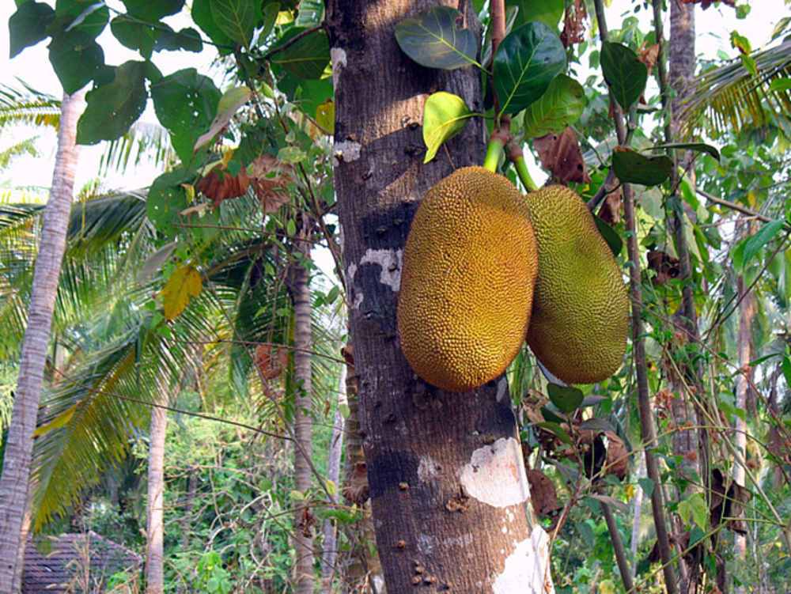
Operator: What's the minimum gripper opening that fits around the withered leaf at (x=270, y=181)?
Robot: 0.3 feet
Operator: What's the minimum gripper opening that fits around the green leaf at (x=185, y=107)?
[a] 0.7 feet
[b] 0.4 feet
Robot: b
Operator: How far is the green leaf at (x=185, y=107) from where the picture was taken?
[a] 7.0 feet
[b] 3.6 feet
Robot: a
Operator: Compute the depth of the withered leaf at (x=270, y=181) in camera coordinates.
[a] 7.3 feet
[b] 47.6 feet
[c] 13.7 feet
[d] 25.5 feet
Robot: a
